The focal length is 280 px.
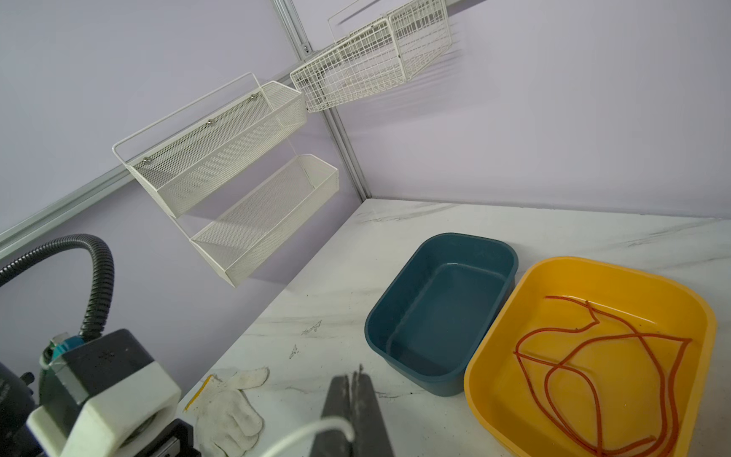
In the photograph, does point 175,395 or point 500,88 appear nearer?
point 175,395

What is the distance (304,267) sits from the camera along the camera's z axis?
752mm

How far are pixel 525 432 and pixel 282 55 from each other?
81.3 cm

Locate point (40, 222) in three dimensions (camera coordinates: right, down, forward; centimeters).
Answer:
(-52.0, -0.8, 42.0)

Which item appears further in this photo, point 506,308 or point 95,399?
point 506,308

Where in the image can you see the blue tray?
(412, 367)

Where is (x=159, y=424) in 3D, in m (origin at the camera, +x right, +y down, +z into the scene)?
(-0.095, 0.084, 0.124)

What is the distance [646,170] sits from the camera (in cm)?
47.2

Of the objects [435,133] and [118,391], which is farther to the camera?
[435,133]

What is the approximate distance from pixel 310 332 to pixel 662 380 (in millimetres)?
493

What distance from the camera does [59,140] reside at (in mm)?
433

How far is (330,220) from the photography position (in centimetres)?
86.0

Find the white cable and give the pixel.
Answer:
(324, 422)

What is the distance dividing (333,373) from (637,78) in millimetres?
605

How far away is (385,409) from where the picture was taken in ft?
1.323

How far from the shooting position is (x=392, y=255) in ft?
2.131

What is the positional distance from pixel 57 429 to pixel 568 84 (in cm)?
63.4

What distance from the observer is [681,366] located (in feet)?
1.037

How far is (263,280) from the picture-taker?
72.4 centimetres
